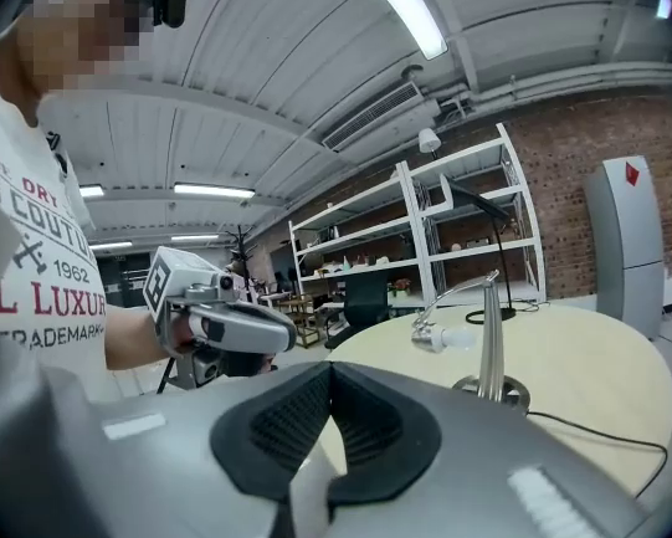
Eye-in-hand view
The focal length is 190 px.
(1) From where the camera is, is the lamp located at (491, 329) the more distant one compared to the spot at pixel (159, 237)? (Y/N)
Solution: N
